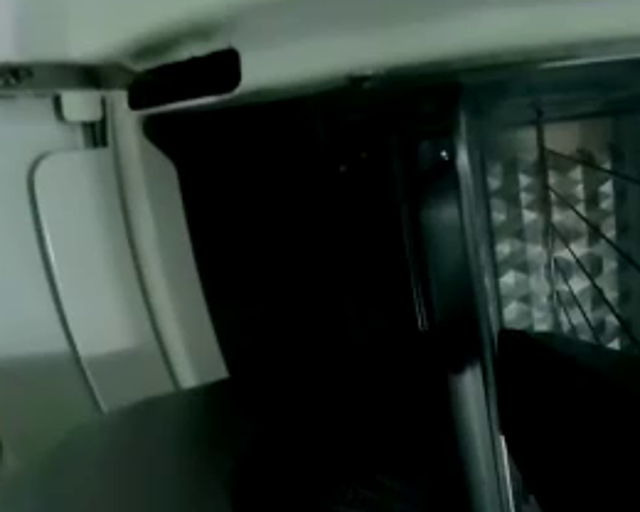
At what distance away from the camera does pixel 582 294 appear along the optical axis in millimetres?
258

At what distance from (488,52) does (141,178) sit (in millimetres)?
66

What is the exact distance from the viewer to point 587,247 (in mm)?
244

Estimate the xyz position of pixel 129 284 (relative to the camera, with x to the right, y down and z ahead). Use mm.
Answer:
(-35, 6, 72)

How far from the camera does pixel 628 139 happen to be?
0.643 feet

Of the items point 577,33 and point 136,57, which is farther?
point 136,57

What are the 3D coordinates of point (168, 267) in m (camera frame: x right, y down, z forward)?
(-0.030, 0.003, 0.079)

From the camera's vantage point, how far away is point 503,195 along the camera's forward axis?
0.258 metres

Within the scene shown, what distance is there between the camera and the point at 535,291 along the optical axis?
27.4 cm

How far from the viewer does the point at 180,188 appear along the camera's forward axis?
0.081 metres

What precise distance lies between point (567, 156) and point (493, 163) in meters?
0.058

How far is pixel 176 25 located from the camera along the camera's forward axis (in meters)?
0.055

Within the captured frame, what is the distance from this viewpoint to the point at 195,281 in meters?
0.085

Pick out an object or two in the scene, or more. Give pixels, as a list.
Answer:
- wire rack (621,235)
- baking tray (493,441)
